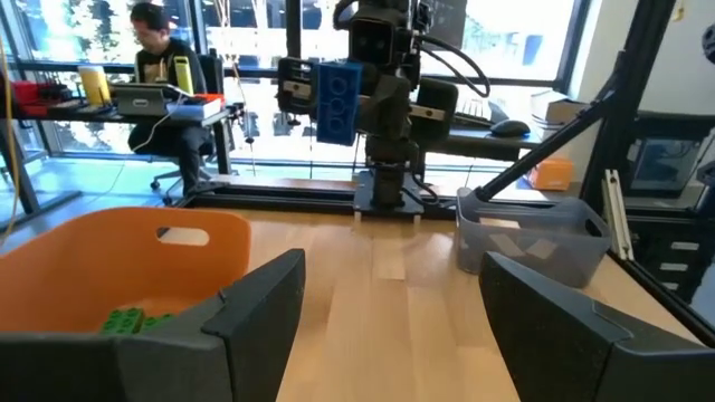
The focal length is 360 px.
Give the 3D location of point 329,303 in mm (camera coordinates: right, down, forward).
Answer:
(-38, 119, 434)

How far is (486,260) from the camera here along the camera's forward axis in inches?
4.03

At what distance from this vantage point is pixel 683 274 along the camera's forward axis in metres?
0.660

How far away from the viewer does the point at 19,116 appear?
1.733m

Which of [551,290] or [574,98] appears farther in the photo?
[574,98]

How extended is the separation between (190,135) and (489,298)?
2079 millimetres

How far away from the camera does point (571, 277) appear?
48.1 cm

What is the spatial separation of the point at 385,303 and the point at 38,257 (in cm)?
34.2

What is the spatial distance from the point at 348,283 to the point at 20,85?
2.157 m

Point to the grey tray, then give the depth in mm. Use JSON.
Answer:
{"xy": [536, 241], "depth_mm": 467}

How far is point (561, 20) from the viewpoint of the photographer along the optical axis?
289.7cm

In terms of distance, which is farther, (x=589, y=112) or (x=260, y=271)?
(x=589, y=112)

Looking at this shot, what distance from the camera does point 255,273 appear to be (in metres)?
0.086

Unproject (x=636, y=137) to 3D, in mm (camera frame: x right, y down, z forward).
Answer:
(2245, -541, 2913)

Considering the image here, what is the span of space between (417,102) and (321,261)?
26.9 centimetres

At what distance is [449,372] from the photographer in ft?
1.145

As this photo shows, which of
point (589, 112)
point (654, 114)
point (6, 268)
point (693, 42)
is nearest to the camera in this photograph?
point (6, 268)

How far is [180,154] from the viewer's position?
1.938 metres
